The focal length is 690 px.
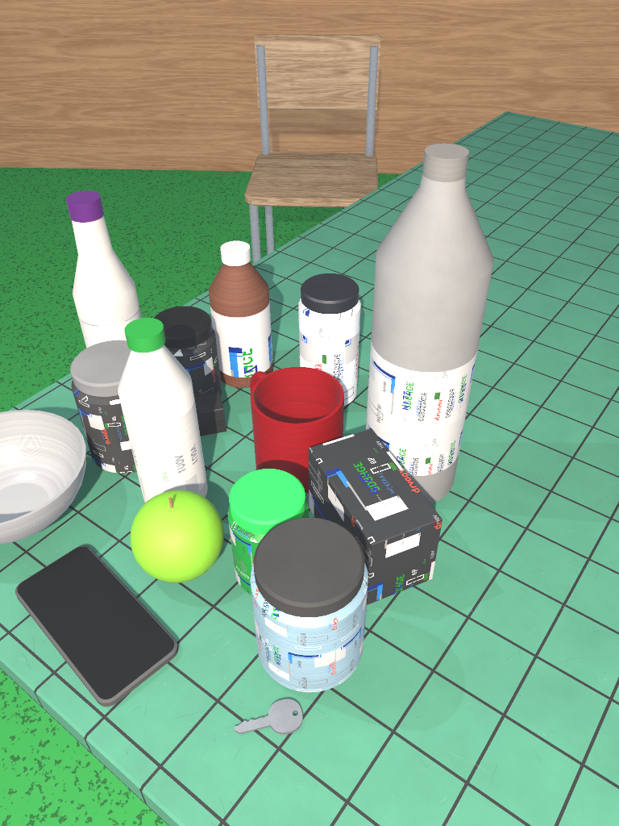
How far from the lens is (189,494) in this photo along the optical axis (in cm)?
56.4

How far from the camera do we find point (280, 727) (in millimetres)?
480

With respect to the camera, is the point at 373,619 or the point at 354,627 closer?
the point at 354,627

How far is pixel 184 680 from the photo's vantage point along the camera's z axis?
0.511 m

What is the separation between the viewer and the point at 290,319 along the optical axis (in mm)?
884

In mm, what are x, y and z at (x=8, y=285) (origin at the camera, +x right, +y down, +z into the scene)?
(-1194, -503, 2736)

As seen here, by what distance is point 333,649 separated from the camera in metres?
0.466

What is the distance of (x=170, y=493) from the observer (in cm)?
56.4

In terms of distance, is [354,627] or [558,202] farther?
[558,202]

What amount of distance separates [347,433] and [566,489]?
219 mm

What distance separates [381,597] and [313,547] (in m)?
0.123

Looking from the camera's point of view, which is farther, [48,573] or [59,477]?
[59,477]

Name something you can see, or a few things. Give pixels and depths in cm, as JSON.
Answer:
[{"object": "bottle", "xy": [160, 414], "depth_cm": 55.7}, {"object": "key", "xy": [276, 719], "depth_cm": 48.5}]

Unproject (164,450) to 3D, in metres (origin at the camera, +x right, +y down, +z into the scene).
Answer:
(-0.122, 0.032, 0.582)

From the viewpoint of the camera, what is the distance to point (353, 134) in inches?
136.65

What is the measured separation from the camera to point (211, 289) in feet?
2.365

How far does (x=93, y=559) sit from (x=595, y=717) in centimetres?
40.8

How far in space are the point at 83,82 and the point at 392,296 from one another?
347.2 cm
